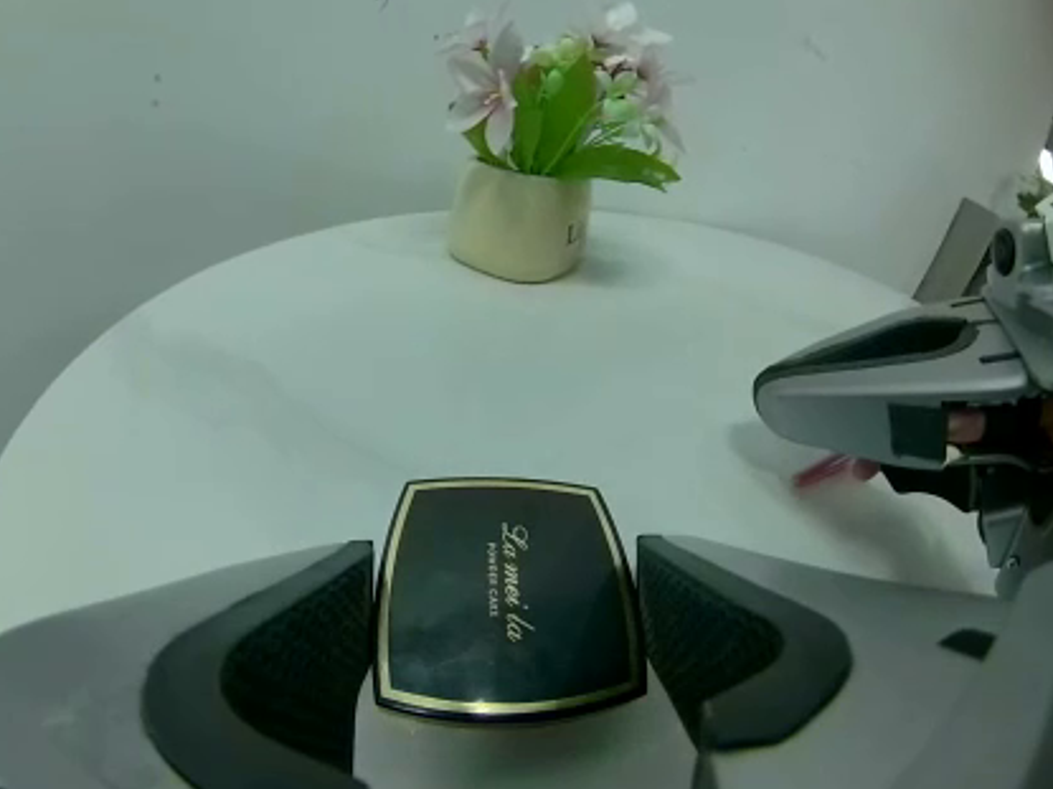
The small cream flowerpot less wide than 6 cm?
no
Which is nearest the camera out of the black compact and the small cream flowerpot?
Out of the black compact and the small cream flowerpot, closest to the camera is the black compact.
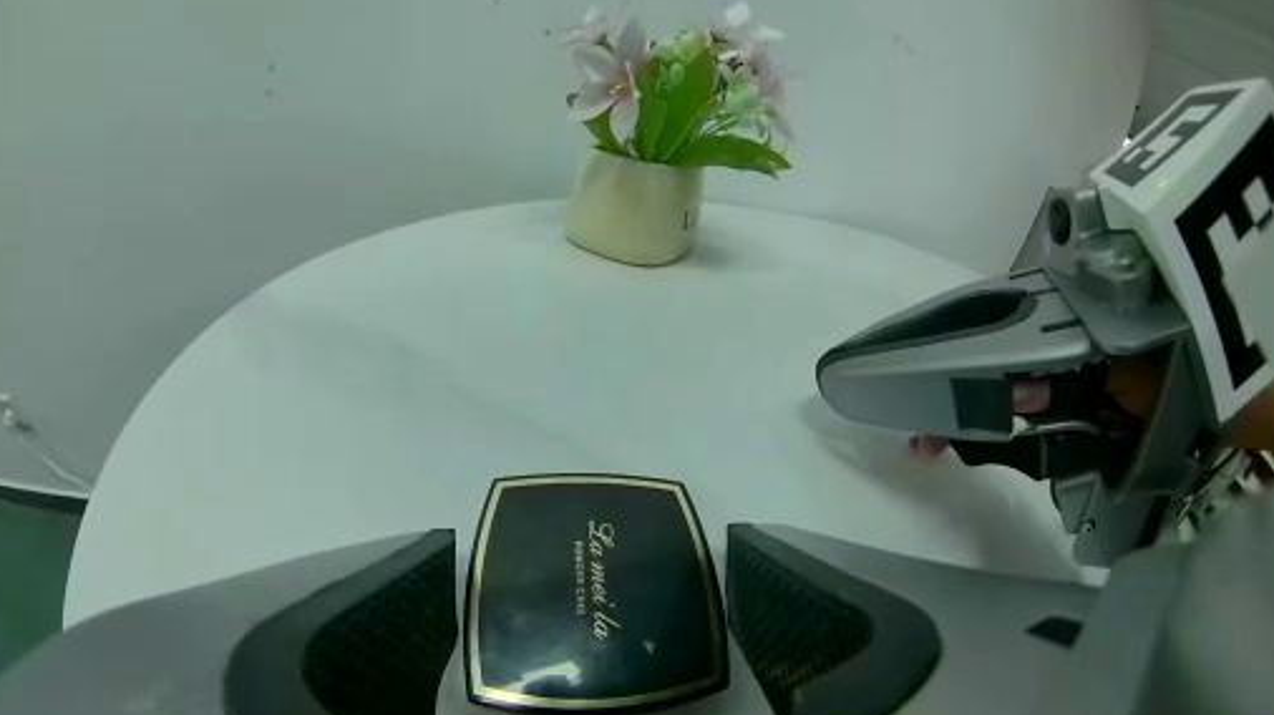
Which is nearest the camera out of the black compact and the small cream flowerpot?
Out of the black compact and the small cream flowerpot, closest to the camera is the black compact.
